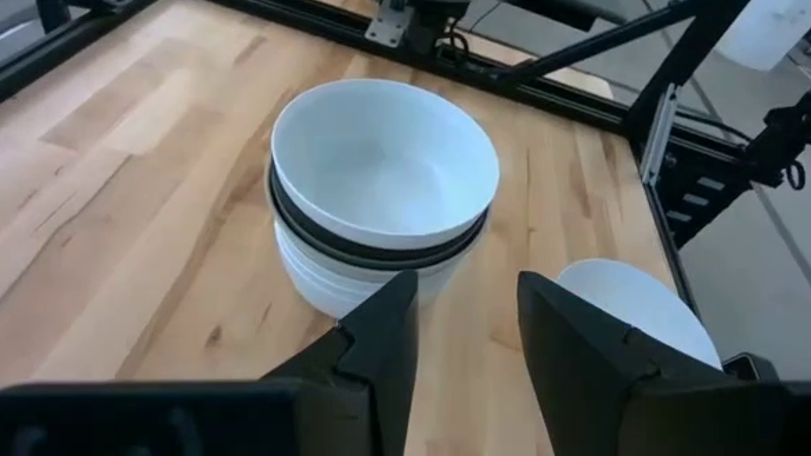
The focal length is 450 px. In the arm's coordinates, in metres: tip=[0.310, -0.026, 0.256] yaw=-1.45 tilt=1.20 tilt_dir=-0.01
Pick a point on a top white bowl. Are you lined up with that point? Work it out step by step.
Top white bowl: at (386, 160)
Where the gripper would land, going straight down: below the image
Offset right in the image ≈ -0.002 m
Offset up in the image ≈ 0.238 m
Image right, in the arm's axes = (cos(yaw), sin(yaw)) = (cos(-1.45), sin(-1.45)) = (0.121, -0.993)
Image up, in the arm's axes = (-sin(yaw), cos(yaw)) = (0.993, 0.121)
Move = offset right × image right + offset up × image up = -0.002 × (0.121, -0.993) + 0.238 × (0.993, 0.121) = (0.236, 0.031) m
New position = tip + move = (0.310, -0.026) + (0.236, 0.031) = (0.546, 0.005) m
Length of the move = √(0.236² + 0.031²) = 0.238 m
Lined up (within 0.02 m)? 0.238 ≥ 0.02, so no
